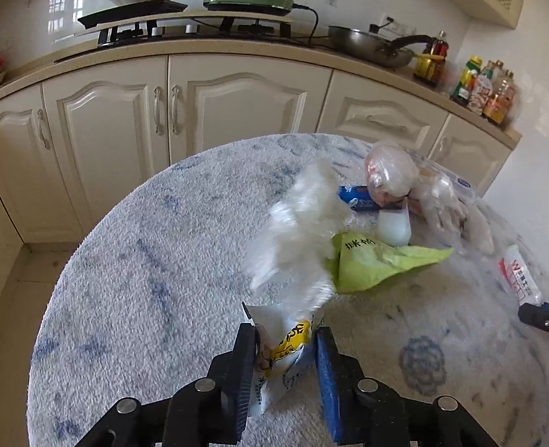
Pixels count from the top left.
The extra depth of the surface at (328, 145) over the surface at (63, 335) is 195 millimetres.
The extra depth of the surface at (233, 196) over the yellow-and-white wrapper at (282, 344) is 88 millimetres.
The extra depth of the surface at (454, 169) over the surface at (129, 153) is 138 millimetres.
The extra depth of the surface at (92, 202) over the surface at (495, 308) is 554 millimetres.
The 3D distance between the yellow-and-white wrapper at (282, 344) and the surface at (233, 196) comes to 119 millimetres.
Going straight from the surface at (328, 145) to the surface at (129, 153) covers 570 millimetres.
